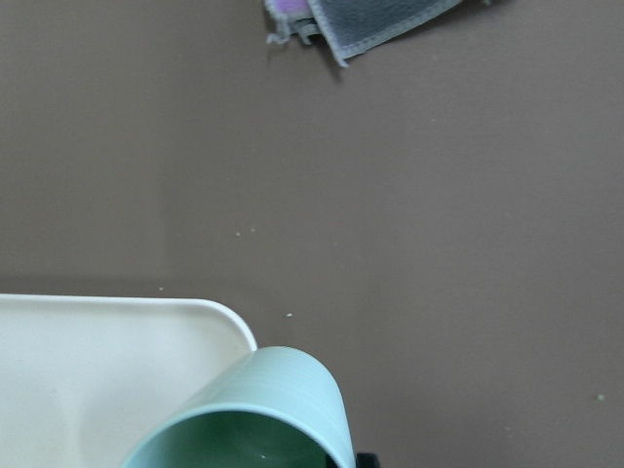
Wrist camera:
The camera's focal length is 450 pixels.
The distance between the lens and point (411, 230) is 24 cm.
As far as I can tell, point (205, 307) is 25 cm from the camera.
Point (9, 305) lies at roughly 28 cm from the camera.
